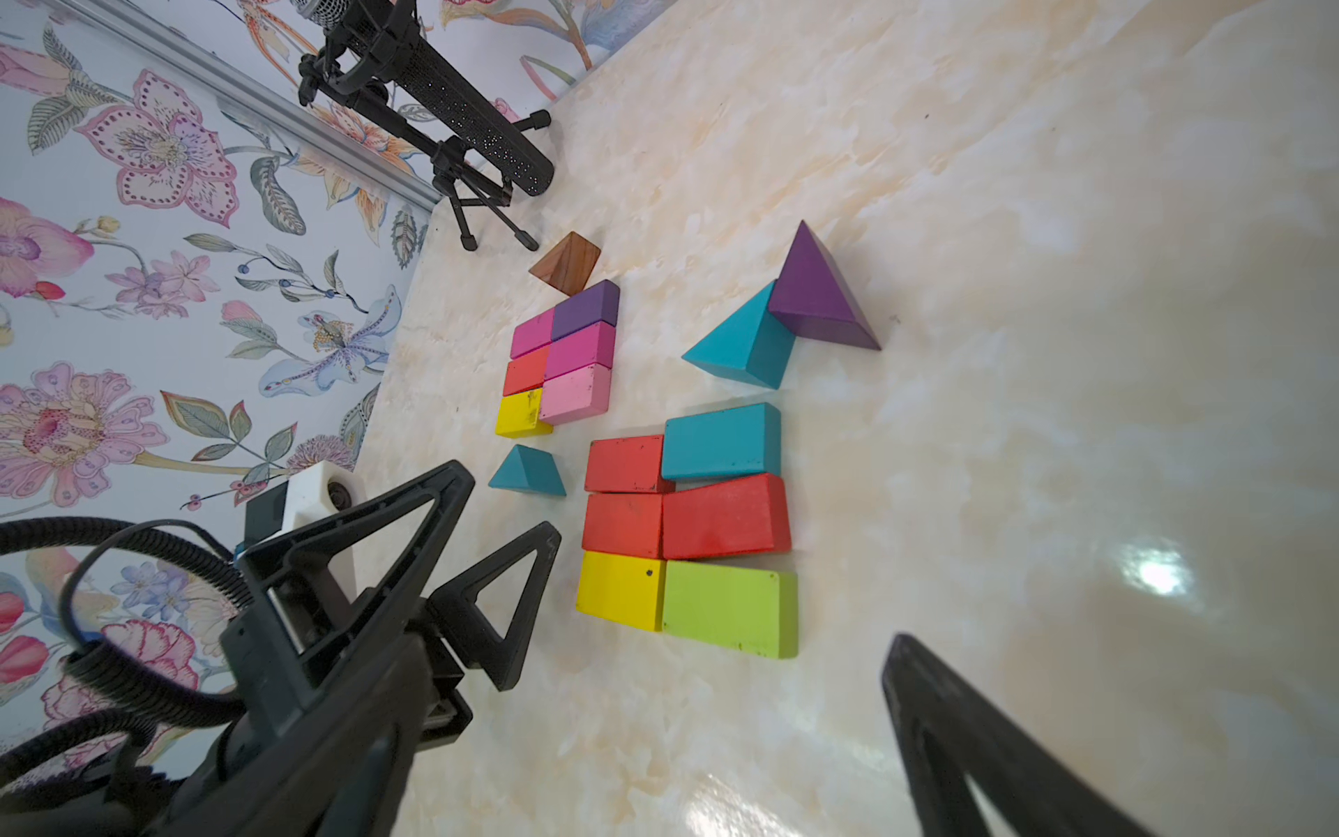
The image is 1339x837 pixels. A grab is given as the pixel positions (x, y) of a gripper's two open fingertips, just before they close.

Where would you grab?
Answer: [[732, 311], [819, 388]]

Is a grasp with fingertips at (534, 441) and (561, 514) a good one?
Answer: Yes

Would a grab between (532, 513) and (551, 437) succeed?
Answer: Yes

